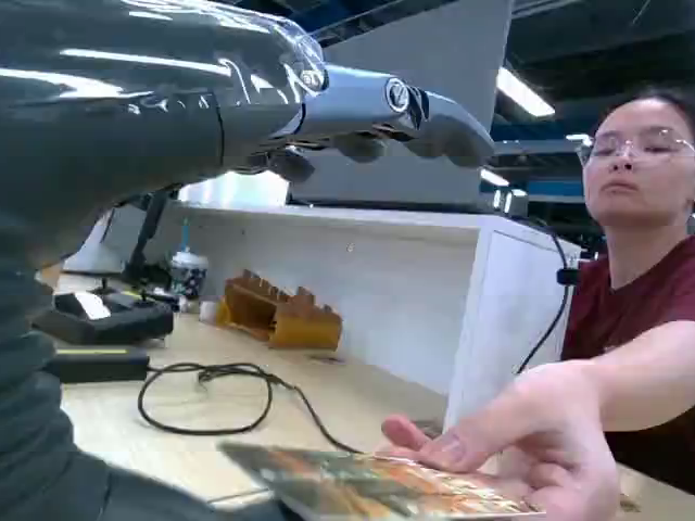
**Question:** I'd like the distance from the camera to the surface at (659, 136). (in metres)
**Answer:** 0.567 m

**Question:** How far away from the viewer does the surface at (551, 350) sit? (in metres)
**Answer:** 0.581 m

**Question:** Is the camera closer to the surface at (290, 440) than to the surface at (143, 223)? Return a boolean.
**Answer:** true

